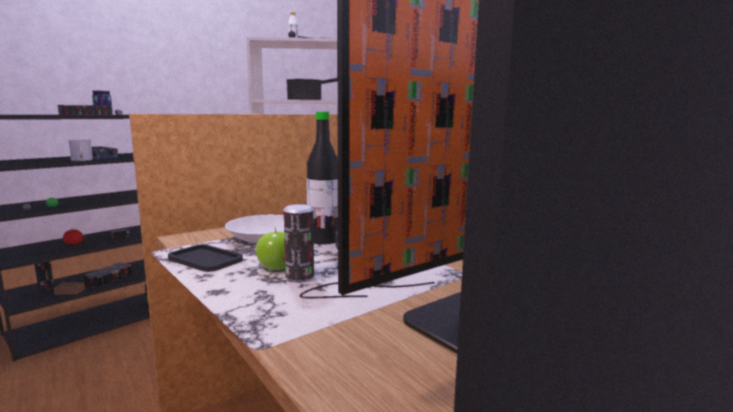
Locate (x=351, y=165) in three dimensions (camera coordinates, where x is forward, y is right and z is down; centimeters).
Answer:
(44.3, -1.5, -4.1)

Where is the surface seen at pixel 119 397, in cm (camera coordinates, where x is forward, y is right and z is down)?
(143.0, -80.6, 62.5)

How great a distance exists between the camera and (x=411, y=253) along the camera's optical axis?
52.0 cm

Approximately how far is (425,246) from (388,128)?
0.511 feet

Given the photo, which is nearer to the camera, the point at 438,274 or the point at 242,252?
the point at 438,274

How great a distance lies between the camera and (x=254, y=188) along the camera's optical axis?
134.9 cm

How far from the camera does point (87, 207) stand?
172.6cm

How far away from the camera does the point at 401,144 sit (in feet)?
1.574

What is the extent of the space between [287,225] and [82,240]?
1.543m

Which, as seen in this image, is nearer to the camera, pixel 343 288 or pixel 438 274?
pixel 343 288

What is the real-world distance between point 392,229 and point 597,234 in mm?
252

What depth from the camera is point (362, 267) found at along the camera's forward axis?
47.6 cm

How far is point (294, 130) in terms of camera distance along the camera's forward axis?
1.390 m

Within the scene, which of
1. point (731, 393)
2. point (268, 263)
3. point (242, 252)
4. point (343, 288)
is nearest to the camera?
point (343, 288)

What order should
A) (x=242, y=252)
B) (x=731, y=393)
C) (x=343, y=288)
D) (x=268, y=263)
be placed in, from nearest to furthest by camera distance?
1. (x=343, y=288)
2. (x=731, y=393)
3. (x=268, y=263)
4. (x=242, y=252)

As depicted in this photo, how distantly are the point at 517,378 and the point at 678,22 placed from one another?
245 mm

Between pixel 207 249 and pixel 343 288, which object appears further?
pixel 207 249

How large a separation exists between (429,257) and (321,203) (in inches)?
19.39

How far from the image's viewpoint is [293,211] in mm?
763

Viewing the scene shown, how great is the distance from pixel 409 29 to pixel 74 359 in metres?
1.812

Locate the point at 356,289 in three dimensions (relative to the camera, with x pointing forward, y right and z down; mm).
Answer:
(477, -11, 91)

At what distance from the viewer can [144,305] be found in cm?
206.5

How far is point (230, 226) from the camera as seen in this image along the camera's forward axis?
41.42 inches
